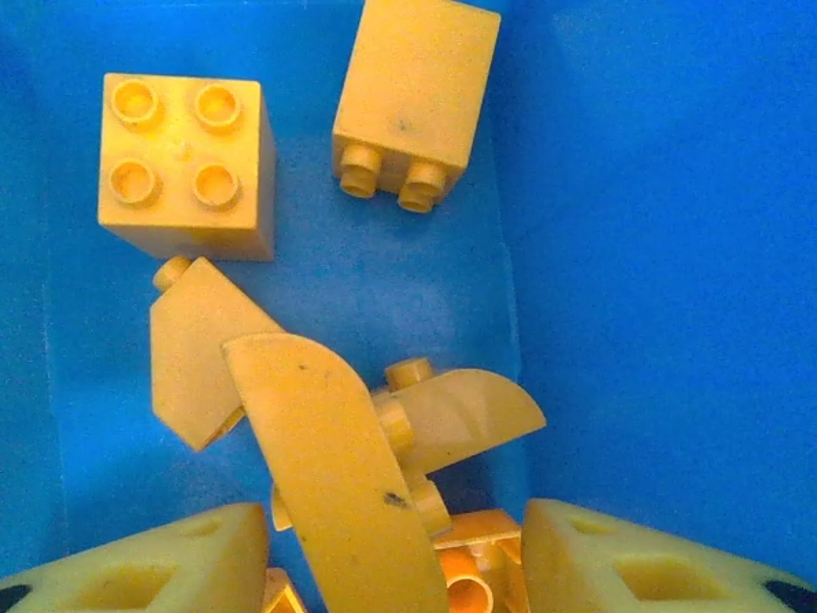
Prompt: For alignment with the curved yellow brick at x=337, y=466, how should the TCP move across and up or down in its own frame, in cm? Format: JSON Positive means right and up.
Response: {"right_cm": -0.9, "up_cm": 1.6}

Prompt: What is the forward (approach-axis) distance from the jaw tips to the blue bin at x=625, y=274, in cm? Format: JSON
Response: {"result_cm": 2.3}

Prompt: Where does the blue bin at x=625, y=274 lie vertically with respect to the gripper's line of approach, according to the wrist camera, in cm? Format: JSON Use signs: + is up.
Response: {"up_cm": 3.9}

